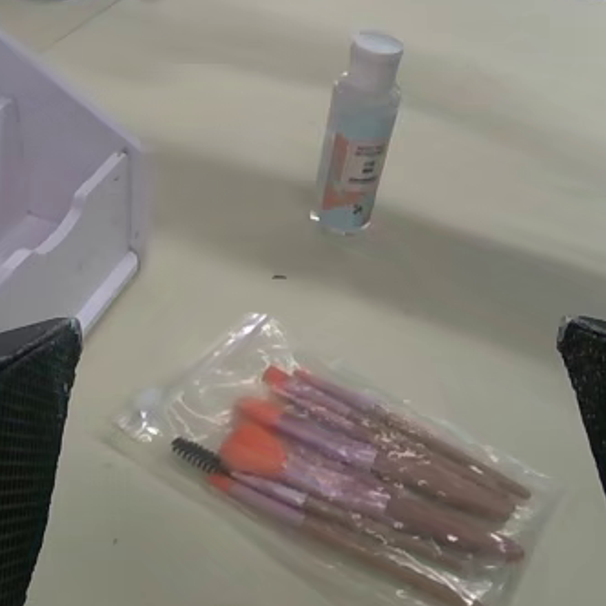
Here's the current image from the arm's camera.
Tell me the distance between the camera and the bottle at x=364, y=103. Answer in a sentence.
The camera's distance to the bottle at x=364, y=103 comes out to 330 millimeters.

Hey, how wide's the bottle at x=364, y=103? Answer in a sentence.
The real-world width of the bottle at x=364, y=103 is close to 31 millimeters.

